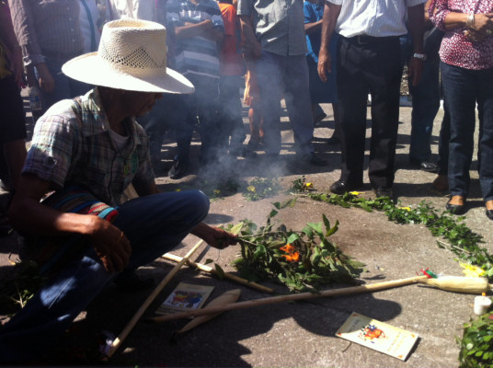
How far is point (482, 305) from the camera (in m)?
2.818
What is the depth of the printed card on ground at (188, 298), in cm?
302.7
